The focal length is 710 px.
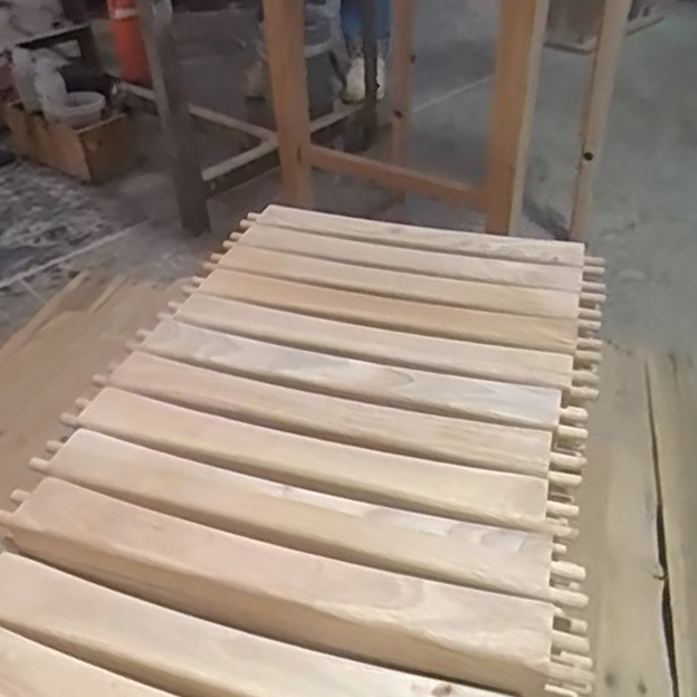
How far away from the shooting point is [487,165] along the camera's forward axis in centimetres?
105.6

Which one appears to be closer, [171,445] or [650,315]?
[171,445]

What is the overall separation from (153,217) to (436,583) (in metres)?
1.218

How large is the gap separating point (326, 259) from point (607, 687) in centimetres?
47.1

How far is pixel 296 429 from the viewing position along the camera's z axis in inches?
22.00

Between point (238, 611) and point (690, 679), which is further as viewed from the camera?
point (690, 679)

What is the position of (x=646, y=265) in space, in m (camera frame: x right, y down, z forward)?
(0.517, -0.144, 1.232)

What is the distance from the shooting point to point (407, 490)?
50.3 centimetres

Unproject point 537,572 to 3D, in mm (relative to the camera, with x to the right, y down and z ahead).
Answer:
(120, 142, 450)

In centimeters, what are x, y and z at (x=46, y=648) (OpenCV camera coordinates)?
(-19.3, 19.2, 45.4)

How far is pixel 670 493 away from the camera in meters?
0.719

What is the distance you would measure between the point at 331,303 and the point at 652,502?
1.236 feet

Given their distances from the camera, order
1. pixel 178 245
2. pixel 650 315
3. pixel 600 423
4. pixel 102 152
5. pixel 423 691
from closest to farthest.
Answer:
pixel 423 691, pixel 600 423, pixel 650 315, pixel 178 245, pixel 102 152

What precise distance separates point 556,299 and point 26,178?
136.1 centimetres

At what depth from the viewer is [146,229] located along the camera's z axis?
1376 mm

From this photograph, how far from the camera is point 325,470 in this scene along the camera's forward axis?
523mm

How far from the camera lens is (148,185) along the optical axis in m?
1.495

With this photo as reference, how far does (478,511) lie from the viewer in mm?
487

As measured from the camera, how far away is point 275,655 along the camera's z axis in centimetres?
44.5

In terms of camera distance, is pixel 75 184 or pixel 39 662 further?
pixel 75 184

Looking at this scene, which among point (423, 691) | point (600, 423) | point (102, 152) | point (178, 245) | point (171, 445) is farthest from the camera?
point (102, 152)

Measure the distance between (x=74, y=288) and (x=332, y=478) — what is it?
69.6 cm

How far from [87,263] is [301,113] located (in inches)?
20.00
